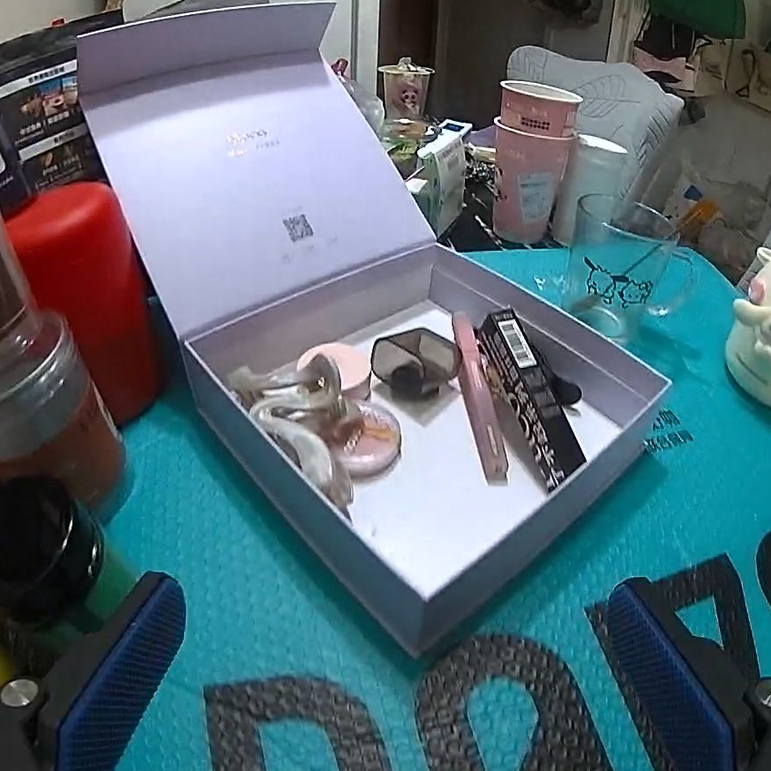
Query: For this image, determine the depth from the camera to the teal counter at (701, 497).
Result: 320 millimetres.
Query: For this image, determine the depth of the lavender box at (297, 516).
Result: 283 millimetres.
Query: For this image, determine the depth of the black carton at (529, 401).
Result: 312 millimetres.
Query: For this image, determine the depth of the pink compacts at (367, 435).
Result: 330 millimetres.
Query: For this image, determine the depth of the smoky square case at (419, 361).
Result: 350 millimetres.
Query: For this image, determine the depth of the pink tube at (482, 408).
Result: 339 millimetres.
